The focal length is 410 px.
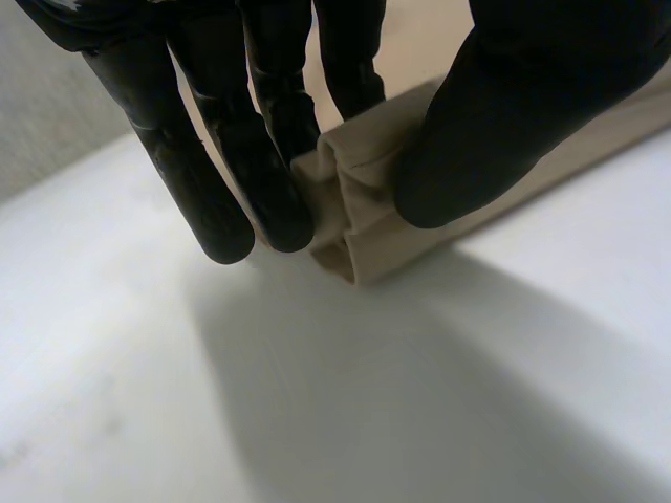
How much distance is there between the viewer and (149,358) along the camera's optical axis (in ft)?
0.574

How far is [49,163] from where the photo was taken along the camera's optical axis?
1.946 ft

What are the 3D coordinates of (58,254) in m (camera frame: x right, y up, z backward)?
(-0.211, 0.001, -0.310)

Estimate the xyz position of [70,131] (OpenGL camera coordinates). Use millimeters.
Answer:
(-385, 179, -591)

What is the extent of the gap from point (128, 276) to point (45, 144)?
490 mm

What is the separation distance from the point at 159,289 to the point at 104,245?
10.1 centimetres

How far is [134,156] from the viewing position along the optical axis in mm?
463

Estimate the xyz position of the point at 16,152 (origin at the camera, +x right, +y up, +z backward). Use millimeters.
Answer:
(-447, 143, -570)

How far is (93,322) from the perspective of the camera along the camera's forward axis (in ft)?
0.680

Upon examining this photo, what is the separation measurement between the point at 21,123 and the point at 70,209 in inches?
10.65

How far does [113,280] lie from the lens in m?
0.233

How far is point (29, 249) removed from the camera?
34.9 cm

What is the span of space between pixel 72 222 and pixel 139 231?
0.442ft

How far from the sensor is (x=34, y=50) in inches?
21.25

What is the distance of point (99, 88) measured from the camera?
1.928 feet

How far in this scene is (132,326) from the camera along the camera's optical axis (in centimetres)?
19.5
